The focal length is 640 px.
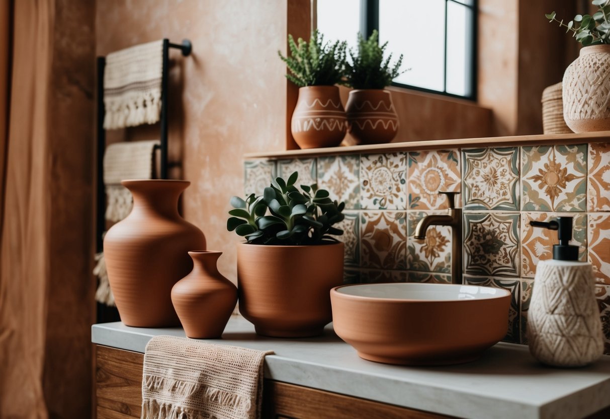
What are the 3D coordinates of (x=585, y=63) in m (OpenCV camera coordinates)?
(0.50, -0.26, 1.14)

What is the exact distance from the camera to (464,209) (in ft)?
4.33

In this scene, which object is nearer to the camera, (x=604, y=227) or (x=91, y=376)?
(x=604, y=227)

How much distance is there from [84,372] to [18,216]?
0.59 m

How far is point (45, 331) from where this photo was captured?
2002mm

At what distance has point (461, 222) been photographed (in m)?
1.31

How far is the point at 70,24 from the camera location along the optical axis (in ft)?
6.93

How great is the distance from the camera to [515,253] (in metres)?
1.25

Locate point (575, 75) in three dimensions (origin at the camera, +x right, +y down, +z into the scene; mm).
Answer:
(488, -241, 1157)

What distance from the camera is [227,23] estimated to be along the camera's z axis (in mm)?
1728

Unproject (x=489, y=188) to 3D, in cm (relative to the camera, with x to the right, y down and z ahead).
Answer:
(37, -4, 129)

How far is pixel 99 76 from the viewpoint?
2113mm

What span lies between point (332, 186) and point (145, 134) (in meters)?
0.79

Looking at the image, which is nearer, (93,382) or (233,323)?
(233,323)

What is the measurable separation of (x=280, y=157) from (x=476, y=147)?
503mm

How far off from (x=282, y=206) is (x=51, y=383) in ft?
4.11

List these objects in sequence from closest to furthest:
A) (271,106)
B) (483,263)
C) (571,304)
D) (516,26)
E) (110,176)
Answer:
(571,304) < (483,263) < (271,106) < (110,176) < (516,26)

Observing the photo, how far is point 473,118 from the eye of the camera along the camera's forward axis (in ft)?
8.22

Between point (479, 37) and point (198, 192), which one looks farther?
point (479, 37)

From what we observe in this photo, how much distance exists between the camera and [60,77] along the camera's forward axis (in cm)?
209

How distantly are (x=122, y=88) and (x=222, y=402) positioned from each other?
4.05ft

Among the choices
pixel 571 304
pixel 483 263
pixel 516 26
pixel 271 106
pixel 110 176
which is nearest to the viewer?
pixel 571 304

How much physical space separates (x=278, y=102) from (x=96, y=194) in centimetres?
85
